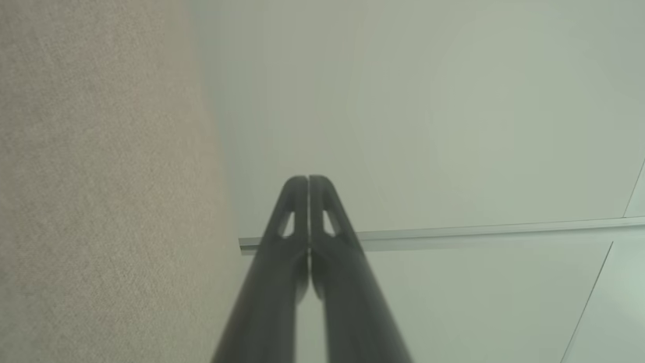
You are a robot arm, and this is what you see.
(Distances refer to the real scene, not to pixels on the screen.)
1. how far away is point (599, 54) from point (83, 273)
roughly 734 mm
2. Does point (6, 295) lie beyond 400 mm of the camera? True or false?
false
3. Depth estimate for point (33, 236), please.
That's 176 mm.
4. distance from camera to point (196, 347)?
About 378 mm from the camera.
5. From this vantage point, how far off is point (83, 346)?
Point (83, 346) sits about 214 mm away.
